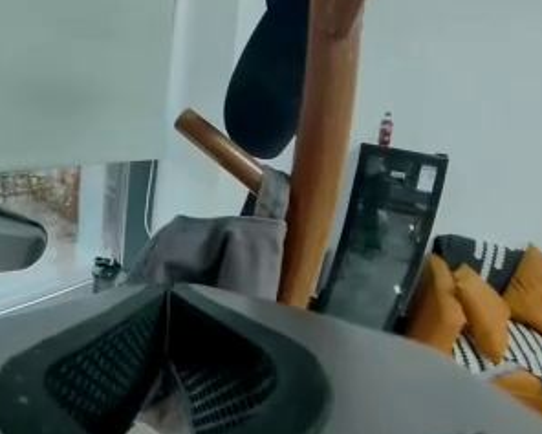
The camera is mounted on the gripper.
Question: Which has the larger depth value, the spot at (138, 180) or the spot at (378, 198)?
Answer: The spot at (378, 198)

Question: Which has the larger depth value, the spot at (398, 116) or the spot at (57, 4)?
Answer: The spot at (398, 116)

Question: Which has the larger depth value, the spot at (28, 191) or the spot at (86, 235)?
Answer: The spot at (86, 235)

